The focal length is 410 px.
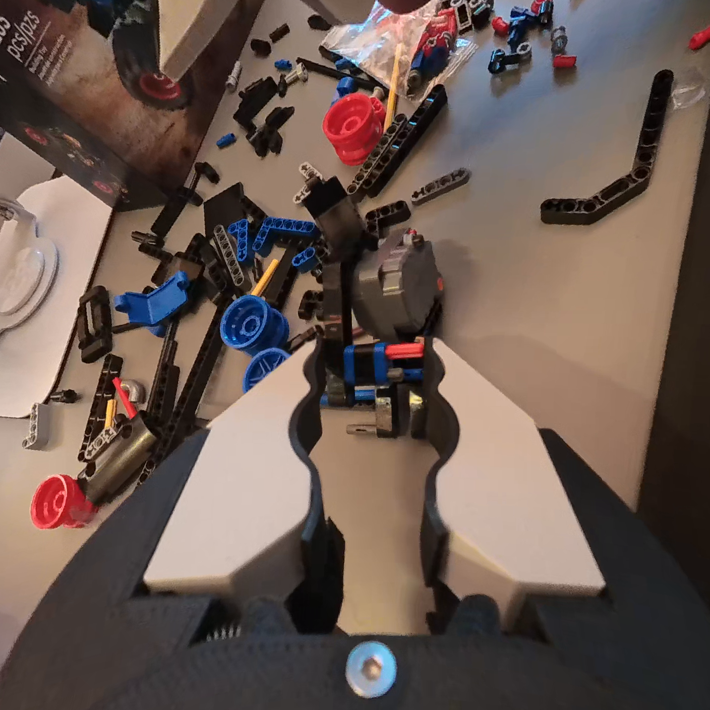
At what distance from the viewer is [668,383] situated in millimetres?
136

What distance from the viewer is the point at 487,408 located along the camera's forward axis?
97mm

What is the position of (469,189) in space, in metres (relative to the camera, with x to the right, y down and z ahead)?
(0.059, -0.084, 0.212)

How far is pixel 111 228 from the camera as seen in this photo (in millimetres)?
349

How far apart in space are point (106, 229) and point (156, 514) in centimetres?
34.2

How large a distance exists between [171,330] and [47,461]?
0.417 ft

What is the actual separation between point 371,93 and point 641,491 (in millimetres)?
268

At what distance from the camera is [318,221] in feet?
0.81

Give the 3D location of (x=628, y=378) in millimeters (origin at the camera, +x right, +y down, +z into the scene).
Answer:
(104, 10, 149)

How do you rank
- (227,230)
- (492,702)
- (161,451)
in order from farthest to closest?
(227,230), (161,451), (492,702)

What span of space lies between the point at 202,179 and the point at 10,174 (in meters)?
0.31

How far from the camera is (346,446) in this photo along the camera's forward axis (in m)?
0.19

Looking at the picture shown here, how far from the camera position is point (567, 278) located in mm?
173

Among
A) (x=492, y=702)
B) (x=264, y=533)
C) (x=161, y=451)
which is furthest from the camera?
(x=161, y=451)

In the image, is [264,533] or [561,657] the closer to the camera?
[561,657]

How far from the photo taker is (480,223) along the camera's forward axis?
0.20 m

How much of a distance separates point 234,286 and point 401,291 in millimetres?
140

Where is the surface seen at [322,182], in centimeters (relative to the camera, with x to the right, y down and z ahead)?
(-1.7, -9.4, 23.4)

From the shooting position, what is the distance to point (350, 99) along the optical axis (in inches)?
9.60

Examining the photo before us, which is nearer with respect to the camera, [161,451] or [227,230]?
[161,451]

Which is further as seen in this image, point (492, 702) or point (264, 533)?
point (264, 533)

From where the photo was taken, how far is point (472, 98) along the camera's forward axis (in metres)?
0.23

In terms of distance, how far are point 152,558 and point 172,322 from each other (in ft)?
0.75
